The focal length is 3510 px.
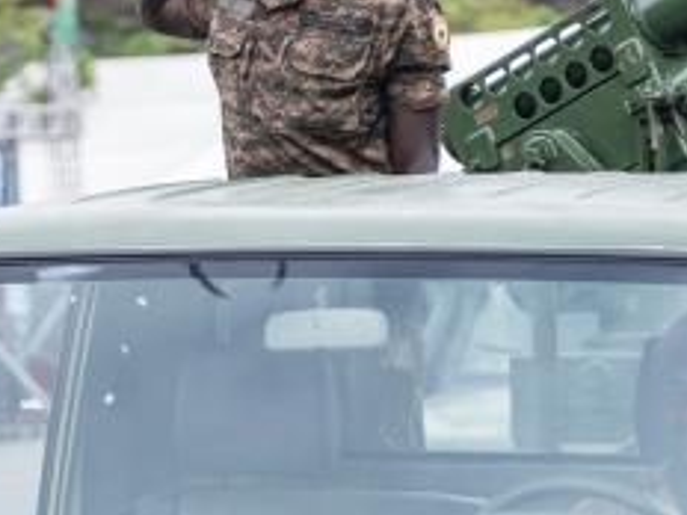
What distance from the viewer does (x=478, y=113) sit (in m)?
9.27

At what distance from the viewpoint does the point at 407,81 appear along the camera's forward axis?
264 inches

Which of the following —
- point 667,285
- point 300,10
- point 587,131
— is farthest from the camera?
point 587,131

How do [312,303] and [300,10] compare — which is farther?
[300,10]

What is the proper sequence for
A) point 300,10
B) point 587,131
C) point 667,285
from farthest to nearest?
point 587,131 → point 300,10 → point 667,285

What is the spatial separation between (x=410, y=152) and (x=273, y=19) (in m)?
0.36

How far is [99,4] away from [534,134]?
42.7 m

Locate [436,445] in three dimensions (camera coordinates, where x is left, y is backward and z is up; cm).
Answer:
(-13, -489, -26)

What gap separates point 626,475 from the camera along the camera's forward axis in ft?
15.5

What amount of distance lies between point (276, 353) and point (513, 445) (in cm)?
36

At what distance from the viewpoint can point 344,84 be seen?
665cm

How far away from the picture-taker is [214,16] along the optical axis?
22.2ft

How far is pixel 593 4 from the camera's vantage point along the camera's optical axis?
8.58 m

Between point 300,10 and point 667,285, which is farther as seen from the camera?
point 300,10

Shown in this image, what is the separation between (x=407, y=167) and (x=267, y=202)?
1.58 meters

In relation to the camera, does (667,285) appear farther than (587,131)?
No

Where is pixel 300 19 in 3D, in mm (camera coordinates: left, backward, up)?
(82, -6677, 454)

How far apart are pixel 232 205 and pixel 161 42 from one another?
47.4m

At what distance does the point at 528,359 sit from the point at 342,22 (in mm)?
1888

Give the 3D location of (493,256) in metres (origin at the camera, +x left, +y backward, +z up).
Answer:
(-0.21, -4.90, 0.00)

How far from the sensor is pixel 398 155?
22.0ft

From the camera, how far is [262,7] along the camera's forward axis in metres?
6.69

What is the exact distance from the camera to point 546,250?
4882mm
